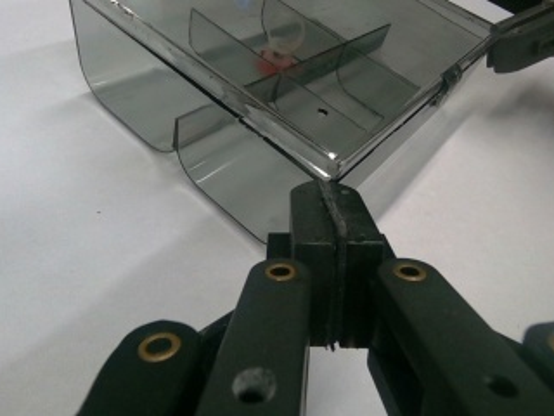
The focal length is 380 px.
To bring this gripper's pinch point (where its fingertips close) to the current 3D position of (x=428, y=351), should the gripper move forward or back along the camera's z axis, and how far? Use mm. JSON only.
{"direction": "back", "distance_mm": 60}

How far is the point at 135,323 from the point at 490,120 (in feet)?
0.83

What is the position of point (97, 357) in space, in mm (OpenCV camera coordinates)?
(-50, 42, 105)

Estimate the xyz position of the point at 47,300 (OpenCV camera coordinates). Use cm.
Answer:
(-6.7, 2.7, 11.0)

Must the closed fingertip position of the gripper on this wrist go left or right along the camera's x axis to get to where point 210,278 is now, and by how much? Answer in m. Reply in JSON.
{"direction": "left", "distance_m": 0.034}

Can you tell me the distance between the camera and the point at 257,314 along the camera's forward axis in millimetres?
61

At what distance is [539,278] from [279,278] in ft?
0.52

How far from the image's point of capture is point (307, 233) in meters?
0.08

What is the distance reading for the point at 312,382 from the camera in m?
0.12

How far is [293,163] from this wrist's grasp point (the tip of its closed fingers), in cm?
2.0

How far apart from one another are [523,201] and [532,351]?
18.4 centimetres

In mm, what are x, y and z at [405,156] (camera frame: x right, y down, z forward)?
(70, -28, 202)

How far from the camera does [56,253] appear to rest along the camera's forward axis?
12.0 cm

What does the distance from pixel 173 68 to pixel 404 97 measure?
0.514 ft

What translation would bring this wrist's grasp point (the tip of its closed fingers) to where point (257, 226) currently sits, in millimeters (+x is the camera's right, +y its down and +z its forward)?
(-19, 5, 32)

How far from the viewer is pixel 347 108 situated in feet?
0.69

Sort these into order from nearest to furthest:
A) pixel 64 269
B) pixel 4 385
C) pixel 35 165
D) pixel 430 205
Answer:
pixel 4 385 < pixel 64 269 < pixel 35 165 < pixel 430 205

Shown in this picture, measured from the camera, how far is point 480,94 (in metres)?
0.27

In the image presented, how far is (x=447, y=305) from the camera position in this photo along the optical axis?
0.202ft

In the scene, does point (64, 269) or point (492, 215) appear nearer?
point (64, 269)

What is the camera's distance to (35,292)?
4.36 inches

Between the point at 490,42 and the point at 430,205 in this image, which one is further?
the point at 490,42

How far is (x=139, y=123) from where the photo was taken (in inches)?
6.02

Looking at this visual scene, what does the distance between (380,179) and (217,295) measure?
10.2 centimetres

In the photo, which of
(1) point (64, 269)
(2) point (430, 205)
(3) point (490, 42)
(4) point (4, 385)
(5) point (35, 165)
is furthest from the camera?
(3) point (490, 42)

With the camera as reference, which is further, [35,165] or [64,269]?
[35,165]
